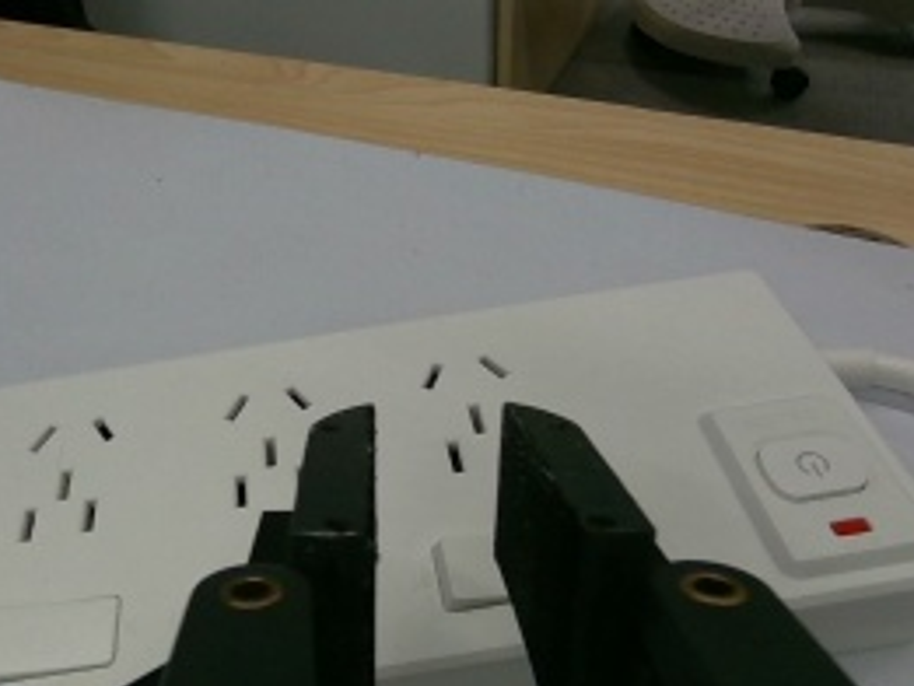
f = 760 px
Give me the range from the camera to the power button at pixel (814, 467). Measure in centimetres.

About 14.1 centimetres.

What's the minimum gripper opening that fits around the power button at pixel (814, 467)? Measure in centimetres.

I'd estimate 1.9 centimetres.

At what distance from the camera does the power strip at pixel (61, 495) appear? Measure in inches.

It's about 6.3 inches away.

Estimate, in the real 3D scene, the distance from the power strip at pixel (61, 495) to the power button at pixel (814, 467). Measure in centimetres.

Just about 14.9 centimetres.

